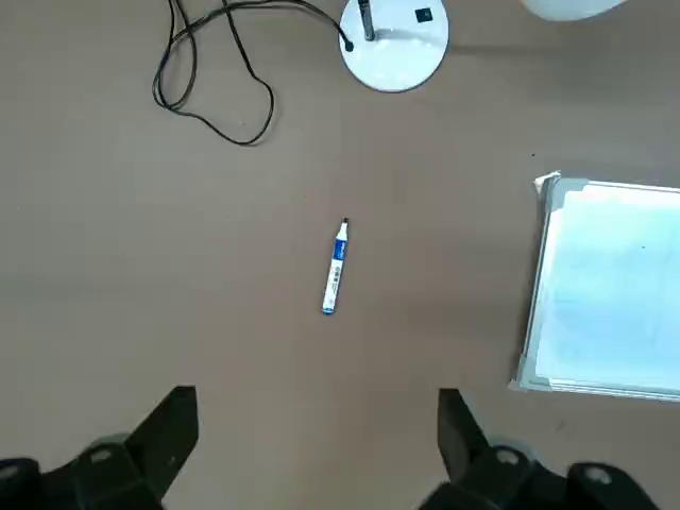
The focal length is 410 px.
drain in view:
Nope.
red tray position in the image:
Not found.
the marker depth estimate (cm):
56.8
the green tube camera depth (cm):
Not in frame.
